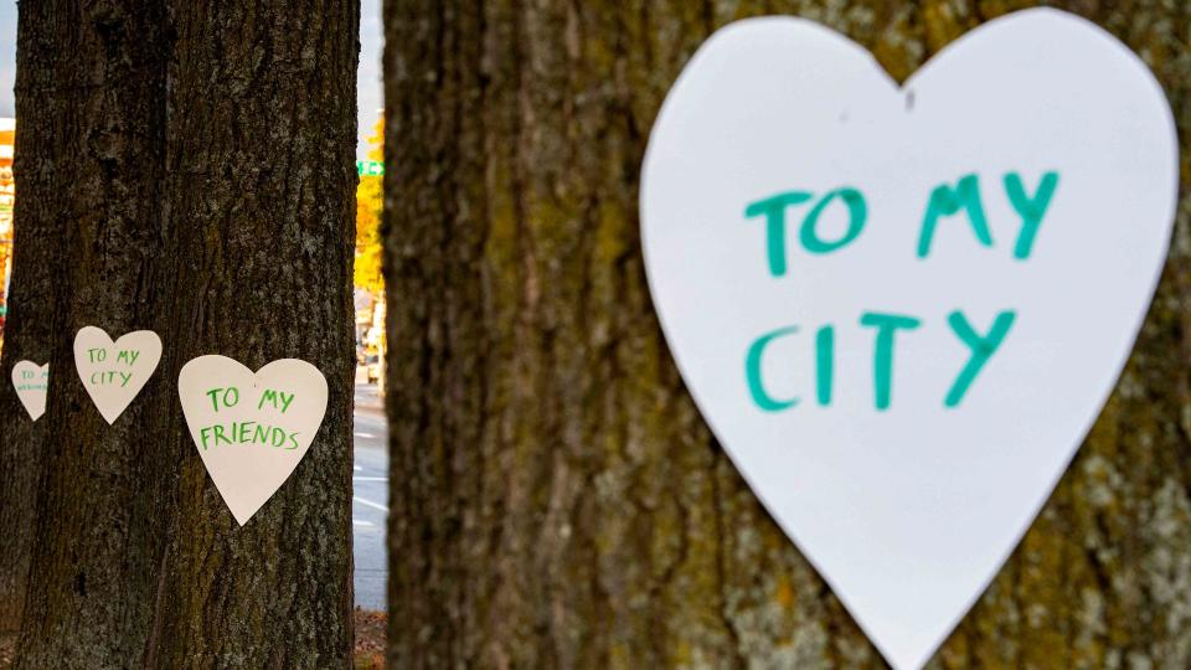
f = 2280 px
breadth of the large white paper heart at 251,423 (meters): 0.3
